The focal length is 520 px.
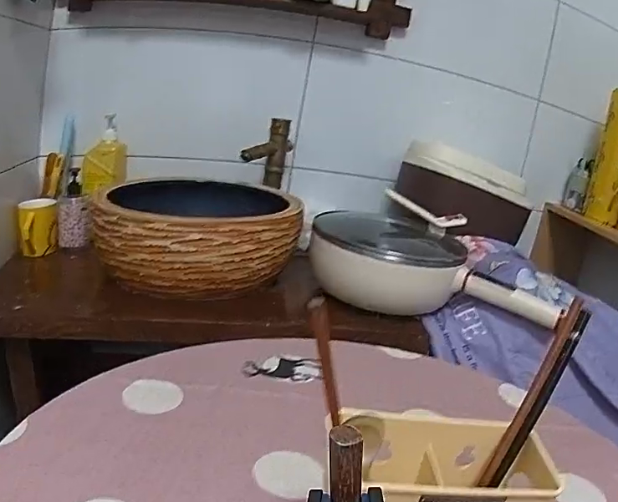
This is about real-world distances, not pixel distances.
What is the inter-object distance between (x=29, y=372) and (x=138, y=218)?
0.32m

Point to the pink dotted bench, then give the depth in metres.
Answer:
(149, 462), 0.447 metres

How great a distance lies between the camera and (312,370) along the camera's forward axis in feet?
2.17

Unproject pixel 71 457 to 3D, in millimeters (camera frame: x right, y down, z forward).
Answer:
(-237, 188, 434)

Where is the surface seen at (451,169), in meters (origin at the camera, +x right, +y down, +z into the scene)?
(0.285, -0.176, 1.022)

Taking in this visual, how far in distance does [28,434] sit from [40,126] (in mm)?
829

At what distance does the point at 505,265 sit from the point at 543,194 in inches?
21.48

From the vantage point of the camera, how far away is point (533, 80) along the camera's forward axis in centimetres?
121.4

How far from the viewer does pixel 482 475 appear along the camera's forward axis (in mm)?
321

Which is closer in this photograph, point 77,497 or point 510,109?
point 77,497

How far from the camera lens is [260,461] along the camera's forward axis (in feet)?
1.55

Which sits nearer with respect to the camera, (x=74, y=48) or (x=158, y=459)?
(x=158, y=459)

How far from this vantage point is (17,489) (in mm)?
379

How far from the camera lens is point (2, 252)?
2.929 feet

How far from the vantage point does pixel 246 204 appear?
107.9 cm

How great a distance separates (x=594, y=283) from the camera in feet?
4.30

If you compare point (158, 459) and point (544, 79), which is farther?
point (544, 79)

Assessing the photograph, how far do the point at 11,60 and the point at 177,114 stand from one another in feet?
1.33
